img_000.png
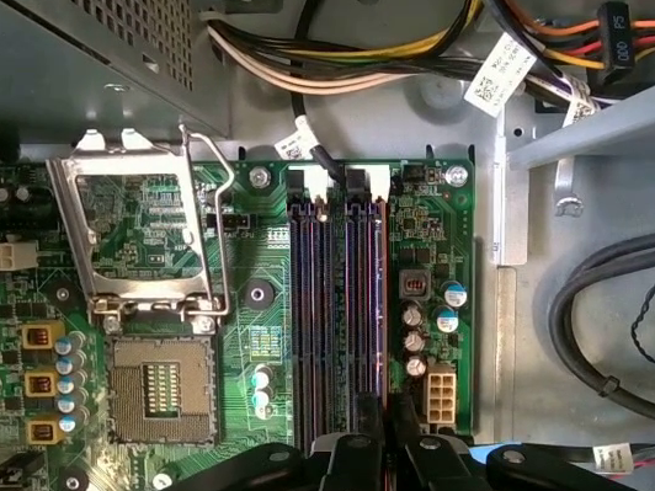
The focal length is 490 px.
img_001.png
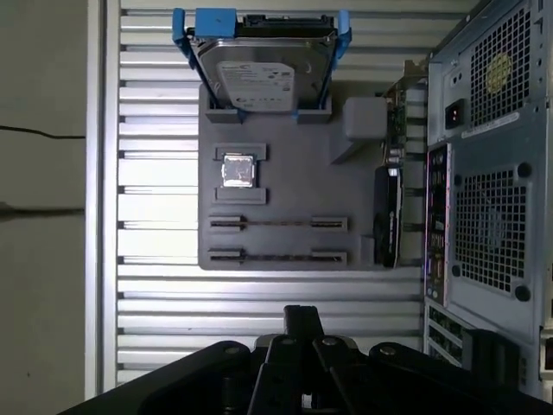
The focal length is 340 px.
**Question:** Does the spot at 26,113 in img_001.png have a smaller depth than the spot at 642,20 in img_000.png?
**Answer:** No

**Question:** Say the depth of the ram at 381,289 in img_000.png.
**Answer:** 0.167 m

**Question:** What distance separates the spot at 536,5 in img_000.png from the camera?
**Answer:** 0.154 m

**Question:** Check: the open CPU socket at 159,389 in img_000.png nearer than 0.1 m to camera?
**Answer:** No

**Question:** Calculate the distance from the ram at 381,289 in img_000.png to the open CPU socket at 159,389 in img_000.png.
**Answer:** 0.094 m

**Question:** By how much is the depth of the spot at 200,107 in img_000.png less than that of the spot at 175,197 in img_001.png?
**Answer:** 0.224 m

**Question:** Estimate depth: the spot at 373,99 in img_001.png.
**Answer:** 0.235 m

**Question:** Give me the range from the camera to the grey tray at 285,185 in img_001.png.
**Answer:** 0.371 m

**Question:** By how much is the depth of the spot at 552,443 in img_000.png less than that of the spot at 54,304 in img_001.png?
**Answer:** 0.963 m

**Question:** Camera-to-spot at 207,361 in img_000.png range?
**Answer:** 0.185 m

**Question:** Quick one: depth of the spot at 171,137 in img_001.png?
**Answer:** 0.379 m

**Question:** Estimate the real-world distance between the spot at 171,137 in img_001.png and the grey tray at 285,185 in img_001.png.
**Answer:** 0.138 m

